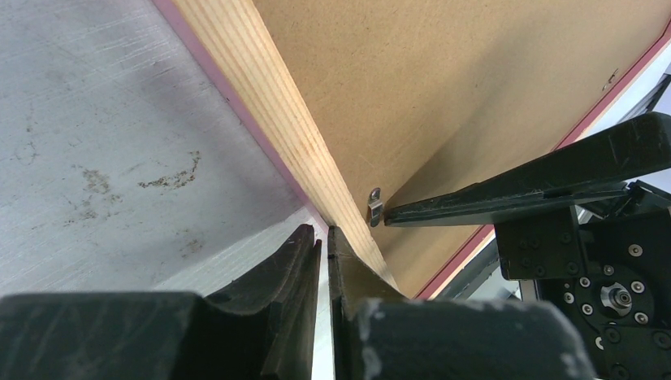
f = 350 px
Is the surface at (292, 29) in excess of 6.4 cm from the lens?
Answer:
Yes
